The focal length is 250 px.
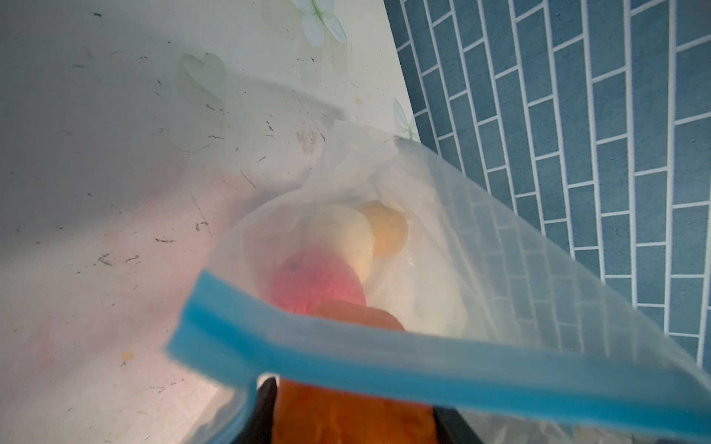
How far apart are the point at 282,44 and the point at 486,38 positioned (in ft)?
1.279

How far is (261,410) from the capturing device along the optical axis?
0.246ft

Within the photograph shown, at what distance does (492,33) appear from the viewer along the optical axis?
431mm

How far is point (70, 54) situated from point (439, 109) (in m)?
0.550

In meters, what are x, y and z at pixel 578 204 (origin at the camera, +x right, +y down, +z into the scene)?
(0.439, -0.067, 0.469)

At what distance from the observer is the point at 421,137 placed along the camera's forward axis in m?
0.574

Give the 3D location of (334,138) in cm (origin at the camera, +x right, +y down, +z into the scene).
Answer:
(-1.4, -11.6, 29.8)

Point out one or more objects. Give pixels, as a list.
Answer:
- zipper (346, 353)

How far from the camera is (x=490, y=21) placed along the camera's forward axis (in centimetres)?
42.6

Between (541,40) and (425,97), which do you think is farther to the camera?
(425,97)

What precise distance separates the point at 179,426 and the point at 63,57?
0.713ft

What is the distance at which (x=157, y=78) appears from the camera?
17.2 centimetres

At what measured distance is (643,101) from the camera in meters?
0.374

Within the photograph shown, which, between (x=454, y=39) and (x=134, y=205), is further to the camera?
(x=454, y=39)

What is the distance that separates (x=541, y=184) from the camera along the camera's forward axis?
1.599 ft

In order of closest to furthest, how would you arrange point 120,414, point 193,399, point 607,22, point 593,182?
1. point 120,414
2. point 193,399
3. point 607,22
4. point 593,182

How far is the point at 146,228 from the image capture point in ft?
0.525

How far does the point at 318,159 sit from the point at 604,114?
1.559ft
